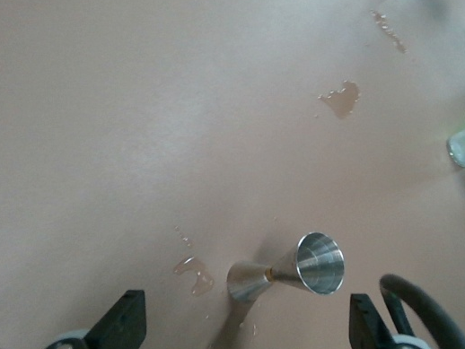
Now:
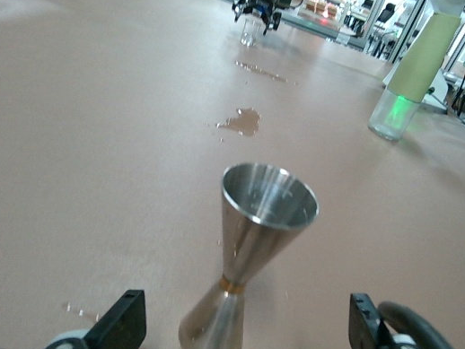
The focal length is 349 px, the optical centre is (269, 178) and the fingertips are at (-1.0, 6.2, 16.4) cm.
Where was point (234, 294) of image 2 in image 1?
[270, 281]
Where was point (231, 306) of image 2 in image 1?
[265, 284]
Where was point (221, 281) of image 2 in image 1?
[267, 269]
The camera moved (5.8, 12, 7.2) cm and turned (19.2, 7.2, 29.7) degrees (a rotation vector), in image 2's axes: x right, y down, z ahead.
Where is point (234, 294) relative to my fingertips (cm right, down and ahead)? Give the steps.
Match in image 1: (270, 281)
Lens distortion: small
Corrected for the turn = (270, 281) rotated by (-19.2, -7.2, -29.7) degrees = (317, 416)
Shift in y = 416 - 294 = 122 px
Pixels from centre = 416 - 178 = 238 px
Depth = (focal length * move down - pixels from centre * move ahead) / shift = (349 * 12 - 238 * 7.2) / 122 = (4188 - 1713.6) / 122 = 2474.4 / 122 = 20.3 cm
Right of the camera = (x - centre x) * depth / focal length = (234 - 269) * 20.3 / 349 = -2.0 cm
Down from the camera = (y - centre y) * depth / focal length = (294 - 178) * 20.3 / 349 = 6.7 cm
From the fingertips = (right, down, depth) - fingertips = (-2.0, 6.7, 20.3) - (-1.0, 6.2, 16.4) = (-1.0, 0.5, 3.9) cm
Between the fingers? no
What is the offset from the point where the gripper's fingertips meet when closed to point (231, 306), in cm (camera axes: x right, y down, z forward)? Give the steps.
Match in image 1: (265, 284)
Lens distortion: small
Corrected for the turn = (265, 284) rotated by (-19.2, -7.2, -29.7) degrees = (314, 423)
Shift in y = 423 - 306 = 117 px
Pixels from centre = 423 - 178 = 245 px
Depth = (focal length * move down - pixels from centre * move ahead) / shift = (349 * 12 - 245 * 7.2) / 117 = (4188 - 1764) / 117 = 2424 / 117 = 20.7 cm
Right of the camera = (x - centre x) * depth / focal length = (231 - 269) * 20.7 / 349 = -2.3 cm
Down from the camera = (y - centre y) * depth / focal length = (306 - 178) * 20.7 / 349 = 7.6 cm
From the fingertips = (right, down, depth) - fingertips = (-2.3, 7.6, 20.7) - (-1.0, 6.2, 16.4) = (-1.3, 1.4, 4.3) cm
Between the fingers? no
